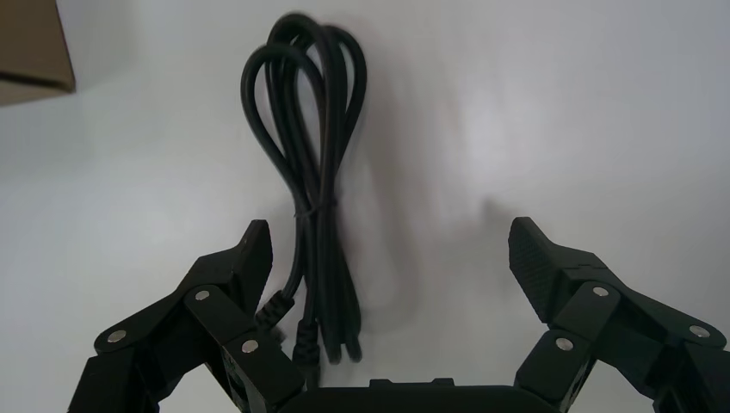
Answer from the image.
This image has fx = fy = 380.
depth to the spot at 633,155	48 cm
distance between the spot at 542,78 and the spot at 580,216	19 cm
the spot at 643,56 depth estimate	47 cm
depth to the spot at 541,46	47 cm
